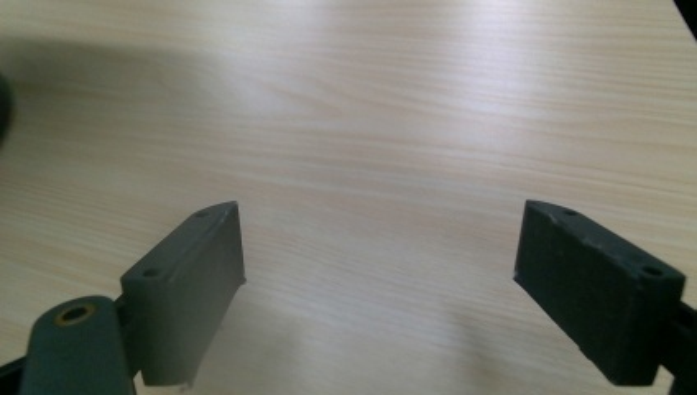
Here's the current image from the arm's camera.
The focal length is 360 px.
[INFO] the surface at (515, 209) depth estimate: 168 mm
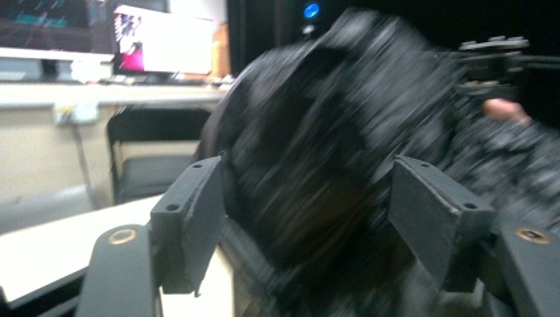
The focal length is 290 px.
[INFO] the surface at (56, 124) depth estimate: 1323 mm
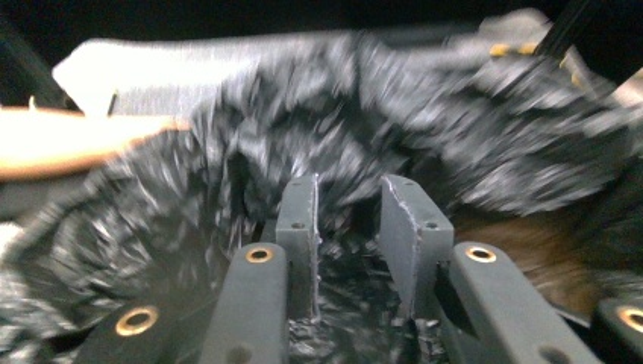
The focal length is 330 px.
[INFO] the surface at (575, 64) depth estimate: 1406 mm
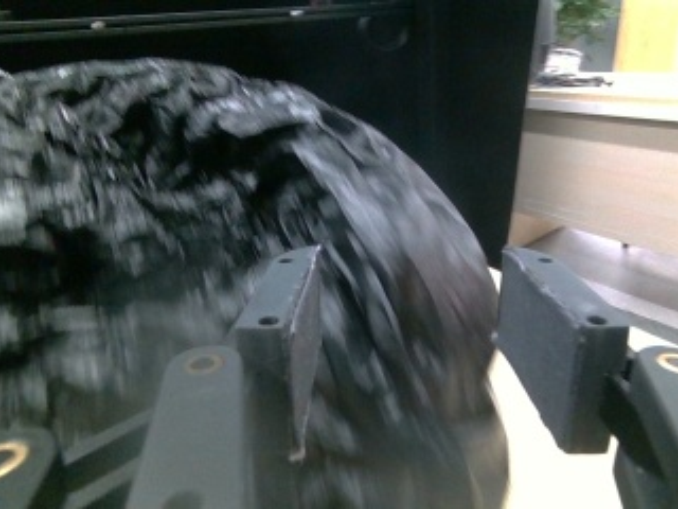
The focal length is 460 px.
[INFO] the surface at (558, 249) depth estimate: 2030 mm
